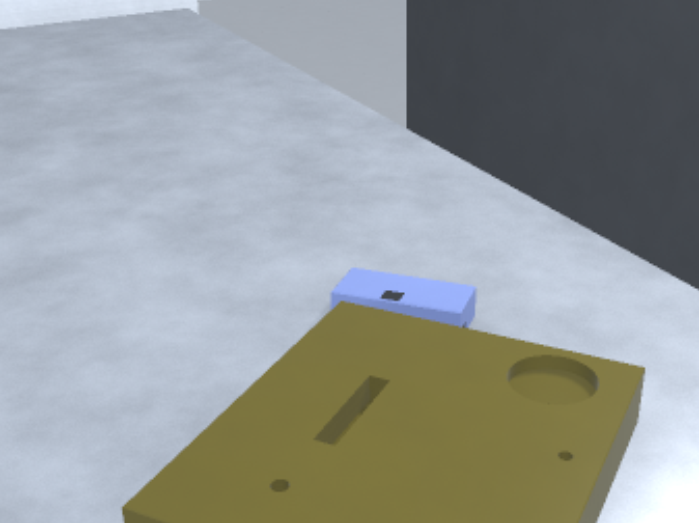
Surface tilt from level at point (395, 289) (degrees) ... 1
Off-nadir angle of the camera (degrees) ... 64
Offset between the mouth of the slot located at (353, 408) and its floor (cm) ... 1
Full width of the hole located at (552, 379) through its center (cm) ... 4
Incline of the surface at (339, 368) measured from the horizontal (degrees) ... 0
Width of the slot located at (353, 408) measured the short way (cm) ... 1
